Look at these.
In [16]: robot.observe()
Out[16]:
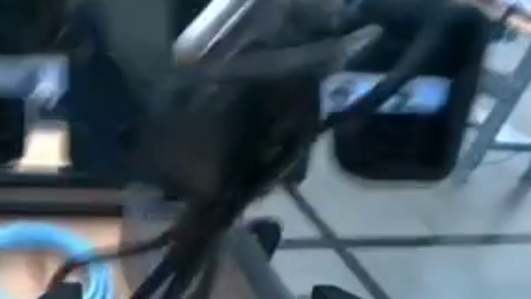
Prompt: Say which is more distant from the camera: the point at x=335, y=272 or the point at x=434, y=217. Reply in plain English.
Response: The point at x=434, y=217 is the farther one.

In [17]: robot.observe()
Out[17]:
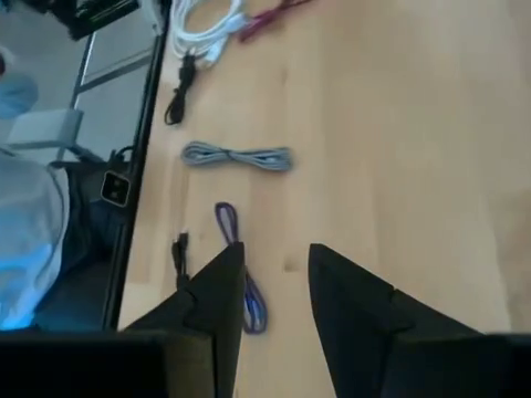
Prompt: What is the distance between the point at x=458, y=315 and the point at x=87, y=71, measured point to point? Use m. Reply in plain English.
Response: It comes to 2.75 meters.

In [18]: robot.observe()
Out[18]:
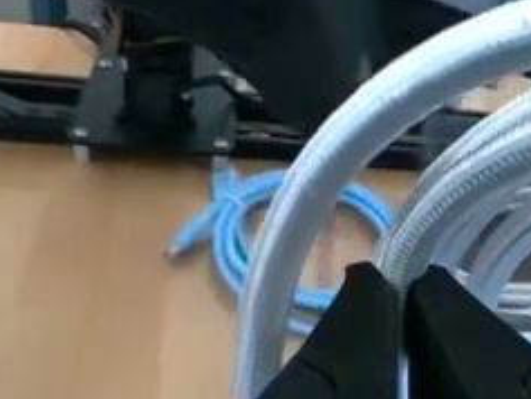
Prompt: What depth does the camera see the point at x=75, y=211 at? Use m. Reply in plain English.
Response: Roughly 0.54 meters from the viewpoint.

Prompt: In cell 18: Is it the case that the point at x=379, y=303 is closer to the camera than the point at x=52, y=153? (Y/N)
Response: Y

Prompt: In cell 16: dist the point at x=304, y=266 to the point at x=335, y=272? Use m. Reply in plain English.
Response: I get 0.12 meters.

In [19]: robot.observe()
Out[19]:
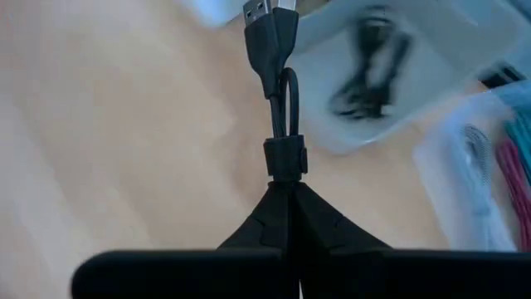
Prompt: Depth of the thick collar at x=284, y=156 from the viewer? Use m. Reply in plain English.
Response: 0.11 meters from the camera.

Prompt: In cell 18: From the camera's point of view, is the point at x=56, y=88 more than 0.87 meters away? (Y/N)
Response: N

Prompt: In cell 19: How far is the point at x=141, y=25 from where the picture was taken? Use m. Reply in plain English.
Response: It's roughly 0.33 meters from the lens.

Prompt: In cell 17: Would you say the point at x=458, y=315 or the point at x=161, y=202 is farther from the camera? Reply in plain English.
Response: It would be the point at x=161, y=202.

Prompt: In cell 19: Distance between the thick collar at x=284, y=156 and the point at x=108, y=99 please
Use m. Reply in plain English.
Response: About 0.28 meters apart.

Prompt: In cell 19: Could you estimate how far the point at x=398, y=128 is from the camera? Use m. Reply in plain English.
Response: Maybe 0.29 meters.

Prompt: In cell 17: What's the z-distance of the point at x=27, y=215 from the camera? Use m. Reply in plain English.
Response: About 0.64 meters.

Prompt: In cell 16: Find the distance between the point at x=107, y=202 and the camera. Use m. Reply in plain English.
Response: Maybe 0.68 meters.

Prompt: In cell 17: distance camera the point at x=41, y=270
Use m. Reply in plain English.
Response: Roughly 0.65 meters.

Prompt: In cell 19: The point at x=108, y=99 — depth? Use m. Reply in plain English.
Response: Close to 0.30 meters.

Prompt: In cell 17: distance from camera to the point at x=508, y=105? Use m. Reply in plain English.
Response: The depth is 0.33 meters.

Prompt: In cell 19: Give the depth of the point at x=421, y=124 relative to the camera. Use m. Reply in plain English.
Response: The camera is 0.29 meters from the point at x=421, y=124.

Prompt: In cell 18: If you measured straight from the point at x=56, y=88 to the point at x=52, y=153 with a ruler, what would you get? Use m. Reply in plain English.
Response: I'd say 0.07 meters.

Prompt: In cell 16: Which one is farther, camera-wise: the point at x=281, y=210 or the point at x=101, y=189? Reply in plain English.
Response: The point at x=281, y=210, by depth.

